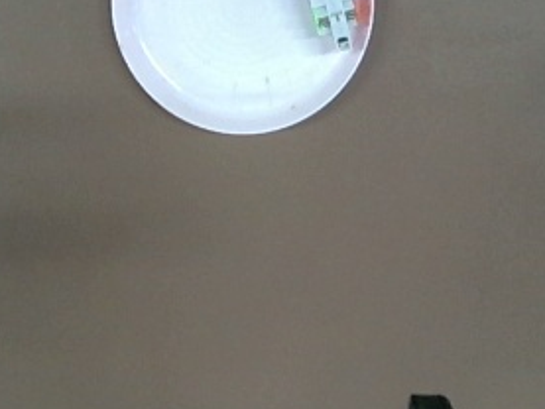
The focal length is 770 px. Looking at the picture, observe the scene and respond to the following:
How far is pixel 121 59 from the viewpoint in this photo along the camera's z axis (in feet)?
1.814

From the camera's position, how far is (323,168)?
1.901 feet

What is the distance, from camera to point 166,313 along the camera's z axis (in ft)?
2.018

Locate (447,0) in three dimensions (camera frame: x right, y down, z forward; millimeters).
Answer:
(125, -147, 542)

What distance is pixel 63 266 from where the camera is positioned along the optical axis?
0.603 meters

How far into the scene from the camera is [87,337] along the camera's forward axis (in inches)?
24.47

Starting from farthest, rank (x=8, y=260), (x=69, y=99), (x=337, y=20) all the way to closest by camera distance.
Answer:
(x=8, y=260), (x=69, y=99), (x=337, y=20)

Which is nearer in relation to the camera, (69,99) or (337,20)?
(337,20)

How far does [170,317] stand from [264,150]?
0.156 meters

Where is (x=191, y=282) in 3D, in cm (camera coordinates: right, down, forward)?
(-6.4, 6.0, 60.7)

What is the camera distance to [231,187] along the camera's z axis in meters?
0.584

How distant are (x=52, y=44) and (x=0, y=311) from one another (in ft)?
0.727

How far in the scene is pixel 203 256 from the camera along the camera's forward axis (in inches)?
23.65

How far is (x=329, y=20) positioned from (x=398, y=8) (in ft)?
0.203

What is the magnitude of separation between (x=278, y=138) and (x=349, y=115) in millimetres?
55

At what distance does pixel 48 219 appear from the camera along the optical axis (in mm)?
591

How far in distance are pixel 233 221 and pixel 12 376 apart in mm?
227

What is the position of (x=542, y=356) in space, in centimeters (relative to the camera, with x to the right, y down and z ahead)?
(21.3, 11.9, 62.9)

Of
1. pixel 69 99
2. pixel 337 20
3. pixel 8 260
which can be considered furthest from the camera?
pixel 8 260

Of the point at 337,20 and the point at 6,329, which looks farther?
the point at 6,329

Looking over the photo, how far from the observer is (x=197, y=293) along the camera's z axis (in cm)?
61.0

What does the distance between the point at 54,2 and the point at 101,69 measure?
0.059m

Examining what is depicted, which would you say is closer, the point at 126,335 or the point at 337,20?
the point at 337,20
